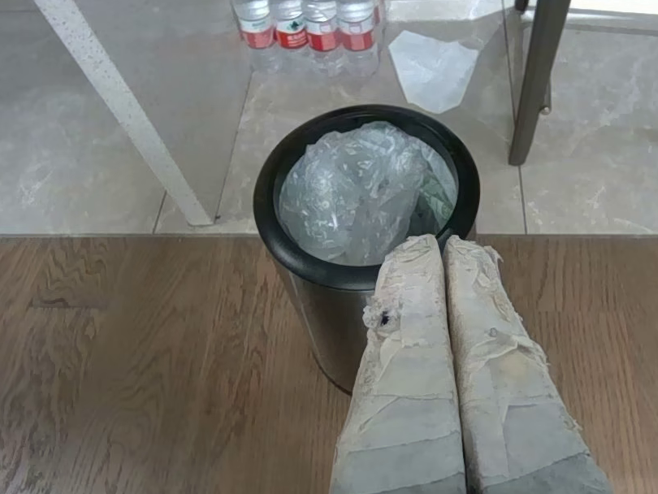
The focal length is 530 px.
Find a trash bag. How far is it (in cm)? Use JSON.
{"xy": [370, 192], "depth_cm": 48.6}
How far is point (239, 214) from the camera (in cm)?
89.0
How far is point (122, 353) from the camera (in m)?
0.78
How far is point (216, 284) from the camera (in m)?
0.83
